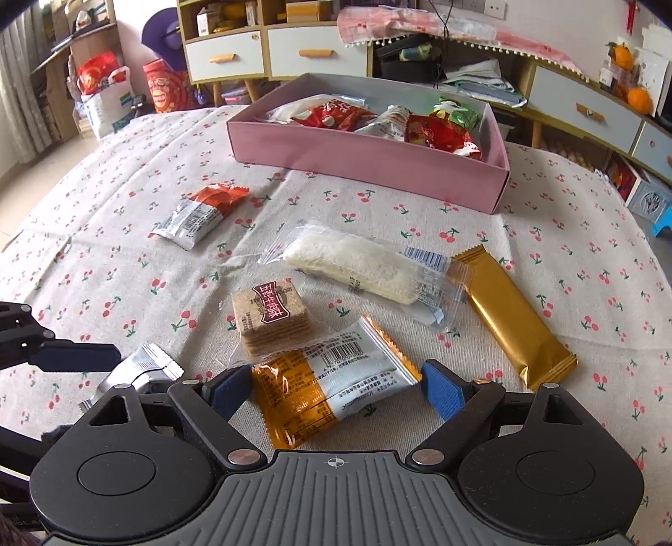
### I need to know which is nearer the camera, the spot at (230, 49) or the spot at (455, 129).
The spot at (455, 129).

### nearer the camera? the spot at (227, 318) or the spot at (487, 442)
The spot at (487, 442).

### How far are the spot at (455, 129) and the spot at (510, 355) from each other?
Around 7.1 inches.

### Looking at this photo, what's the depth of the spot at (484, 223)?
Around 9.1 inches.

### How far is the spot at (510, 355) from me, looking through this camera?
Around 6.1 inches.

### What is the distance between the camera and the spot at (377, 447)?
Around 5.2 inches.

### Please determine how far apart the spot at (230, 49) and the spot at (377, 447) are.
Around 51.3 inches.

### Give me the direct distance from the spot at (227, 318) to the spot at (487, 442).
Around 6.1 inches.

